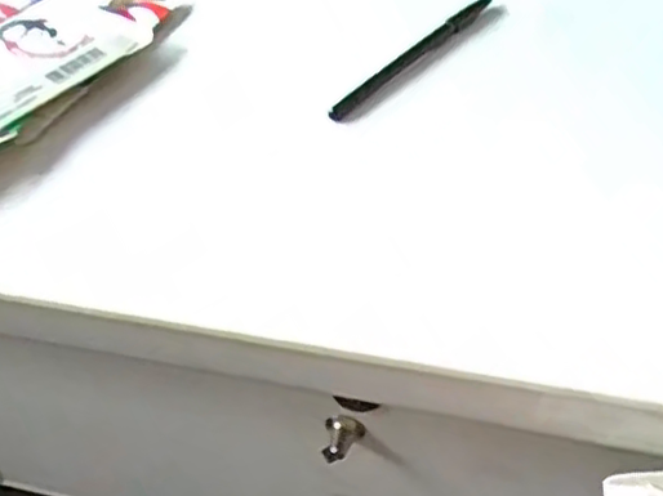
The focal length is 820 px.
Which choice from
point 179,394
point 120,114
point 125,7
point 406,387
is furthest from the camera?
point 125,7

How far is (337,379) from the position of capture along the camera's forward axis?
31.6cm

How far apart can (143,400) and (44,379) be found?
5.0 cm

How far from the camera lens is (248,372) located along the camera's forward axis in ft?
1.069

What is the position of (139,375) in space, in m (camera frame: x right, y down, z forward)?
(-0.084, 0.056, 0.356)

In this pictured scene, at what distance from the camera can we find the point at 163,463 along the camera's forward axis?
43.7 cm

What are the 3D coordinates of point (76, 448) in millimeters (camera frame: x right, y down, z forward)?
(-141, 111, 449)

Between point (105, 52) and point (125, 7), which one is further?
point (125, 7)

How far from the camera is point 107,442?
1.422 feet

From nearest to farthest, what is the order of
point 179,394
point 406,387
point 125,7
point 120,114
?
point 406,387 < point 179,394 < point 120,114 < point 125,7

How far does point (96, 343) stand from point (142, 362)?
21 mm

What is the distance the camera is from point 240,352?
12.35 inches

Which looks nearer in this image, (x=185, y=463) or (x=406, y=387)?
(x=406, y=387)

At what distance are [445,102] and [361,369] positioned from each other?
7.25 inches

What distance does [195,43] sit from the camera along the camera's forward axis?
50.5 cm

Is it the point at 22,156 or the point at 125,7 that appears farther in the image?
the point at 125,7

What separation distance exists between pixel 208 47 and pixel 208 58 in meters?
0.010

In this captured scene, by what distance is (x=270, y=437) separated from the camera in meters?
0.389

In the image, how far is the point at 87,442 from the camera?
0.437m

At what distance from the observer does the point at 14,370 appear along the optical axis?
38.6cm

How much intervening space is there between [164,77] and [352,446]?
0.230 m

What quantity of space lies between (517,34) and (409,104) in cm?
9.6

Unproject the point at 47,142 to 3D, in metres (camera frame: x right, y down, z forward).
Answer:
(-0.142, -0.053, 0.407)
